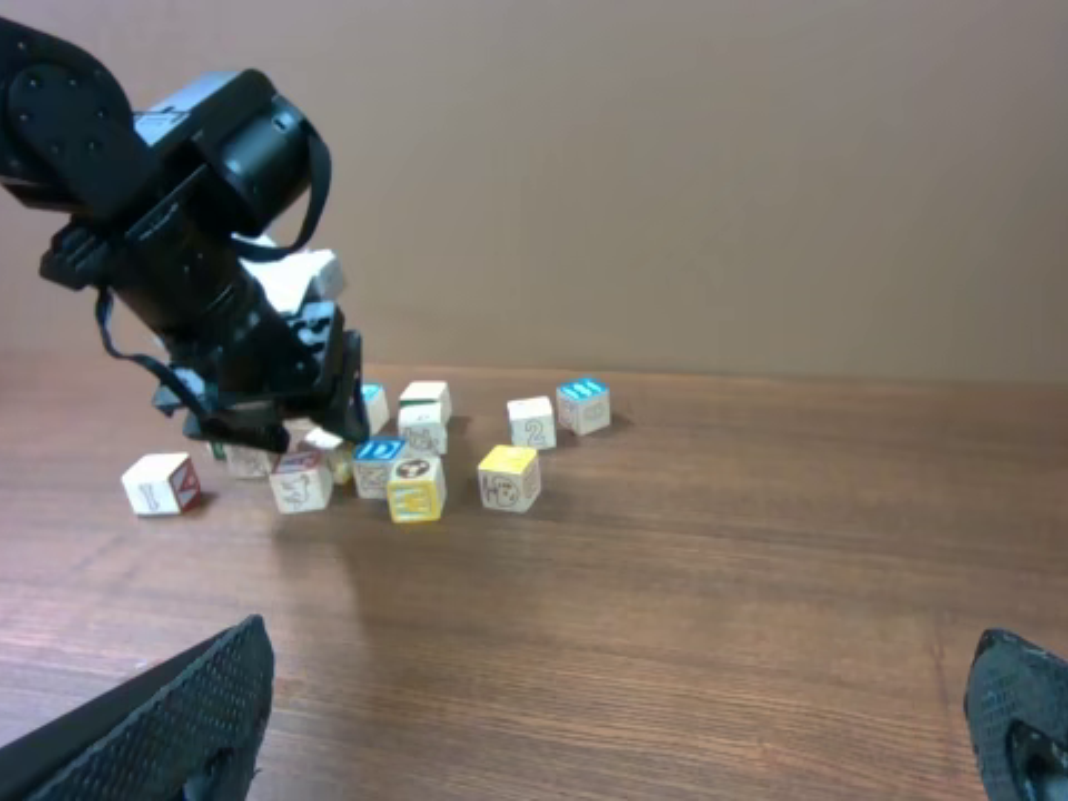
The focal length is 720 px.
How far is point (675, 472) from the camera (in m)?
0.489
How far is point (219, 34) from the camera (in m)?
0.589
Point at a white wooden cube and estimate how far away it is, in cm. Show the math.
Position in the image: (161, 481)
Edge pixels: (161, 455), (161, 515)
Size in the image = 515 - 455 = 60 px
Actual size ≈ 3.9 cm
Depth = focal length * actual size / size in the image = 720 * 3.9 / 60 = 46.8 cm
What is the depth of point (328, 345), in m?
0.411
